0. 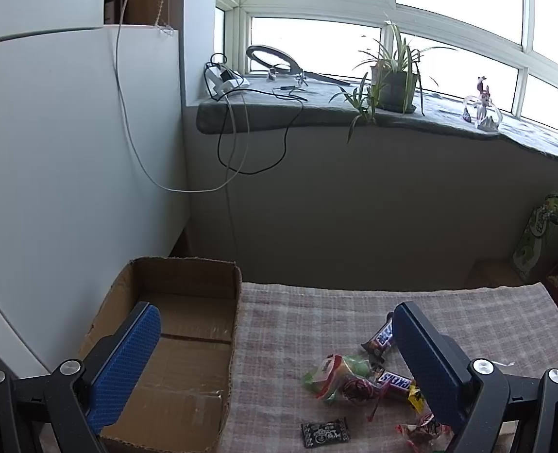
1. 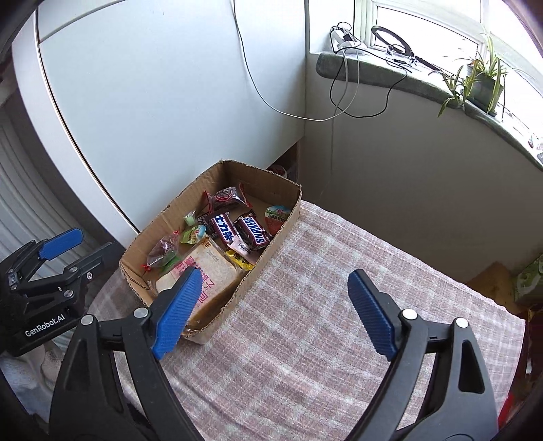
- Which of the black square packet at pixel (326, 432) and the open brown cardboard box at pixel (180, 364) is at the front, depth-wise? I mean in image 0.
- the black square packet
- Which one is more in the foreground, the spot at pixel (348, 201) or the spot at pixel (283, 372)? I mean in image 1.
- The spot at pixel (283, 372) is closer to the camera.
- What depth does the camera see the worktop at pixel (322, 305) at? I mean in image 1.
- The depth is 257 millimetres.
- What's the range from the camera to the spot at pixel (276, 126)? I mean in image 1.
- Roughly 562 millimetres from the viewpoint.
